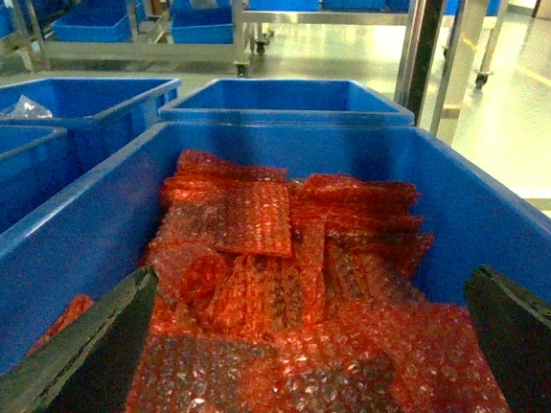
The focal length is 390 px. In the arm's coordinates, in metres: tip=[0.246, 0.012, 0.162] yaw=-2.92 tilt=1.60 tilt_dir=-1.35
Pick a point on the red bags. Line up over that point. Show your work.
Red bags: at (286, 279)
Going straight down, the gripper lands: below the picture
Gap right in the picture ≈ 0.000 m
Gap up in the picture ≈ 0.183 m
Picture right, in the arm's axes = (cos(yaw), sin(yaw)) = (cos(-2.92), sin(-2.92)) = (-0.976, -0.220)
Picture up, in the arm's axes = (-sin(yaw), cos(yaw)) = (0.220, -0.976)
Move = gap right × picture right + gap up × picture up = 0.000 × (-0.976, -0.220) + 0.183 × (0.220, -0.976) = (0.040, -0.179) m
New position = tip + move = (0.246, 0.012) + (0.040, -0.179) = (0.286, -0.167) m
Distance to move = √(0.040² + (-0.179)²) = 0.183 m
Lined up to begin with (within 0.02 m)? 0.183 ≥ 0.02, so no
